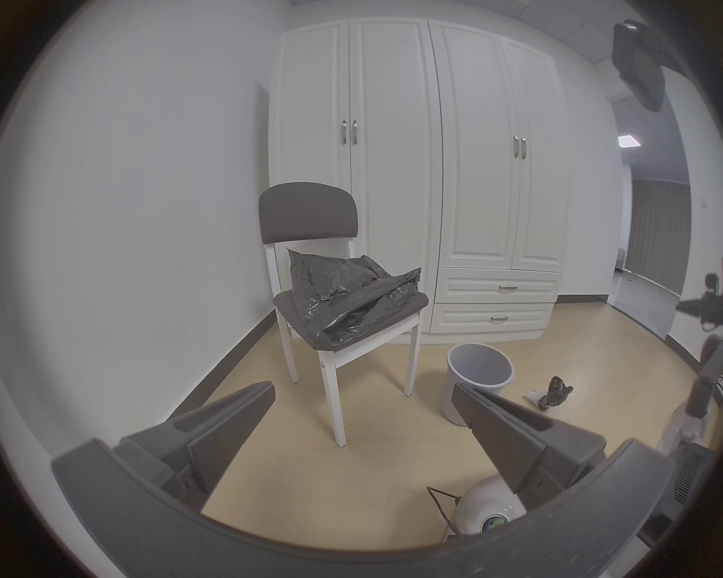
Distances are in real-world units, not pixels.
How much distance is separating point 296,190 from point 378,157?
39.2cm

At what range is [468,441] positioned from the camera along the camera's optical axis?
498mm

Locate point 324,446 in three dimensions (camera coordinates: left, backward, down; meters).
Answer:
(0.121, -0.525, 0.513)

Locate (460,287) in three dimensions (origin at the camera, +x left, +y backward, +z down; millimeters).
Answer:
(-488, -902, -11)

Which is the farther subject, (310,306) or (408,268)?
(408,268)

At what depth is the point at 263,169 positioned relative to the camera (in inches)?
41.55

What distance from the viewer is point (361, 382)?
803 mm

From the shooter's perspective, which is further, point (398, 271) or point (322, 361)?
point (398, 271)

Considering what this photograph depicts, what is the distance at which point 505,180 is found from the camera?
695 millimetres

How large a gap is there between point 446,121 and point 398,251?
636mm

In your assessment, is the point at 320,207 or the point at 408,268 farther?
the point at 408,268

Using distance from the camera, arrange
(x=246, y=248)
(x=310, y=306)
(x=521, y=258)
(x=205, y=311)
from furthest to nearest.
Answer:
(x=246, y=248) → (x=521, y=258) → (x=205, y=311) → (x=310, y=306)

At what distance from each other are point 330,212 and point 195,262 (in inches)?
23.59

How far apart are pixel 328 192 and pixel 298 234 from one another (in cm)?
20.1

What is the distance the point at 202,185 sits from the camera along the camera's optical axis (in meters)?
0.633

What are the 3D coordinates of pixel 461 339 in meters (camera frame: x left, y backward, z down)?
(-0.566, -1.013, 0.283)

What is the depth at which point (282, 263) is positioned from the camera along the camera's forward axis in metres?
0.948

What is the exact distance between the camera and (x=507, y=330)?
0.962 metres

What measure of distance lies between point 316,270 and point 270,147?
2.392 feet

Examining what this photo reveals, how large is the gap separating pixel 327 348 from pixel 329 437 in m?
0.433

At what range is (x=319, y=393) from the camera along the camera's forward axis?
0.746 meters

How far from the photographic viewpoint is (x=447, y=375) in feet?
1.937

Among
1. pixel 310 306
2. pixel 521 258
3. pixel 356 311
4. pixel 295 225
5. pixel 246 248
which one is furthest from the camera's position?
pixel 246 248
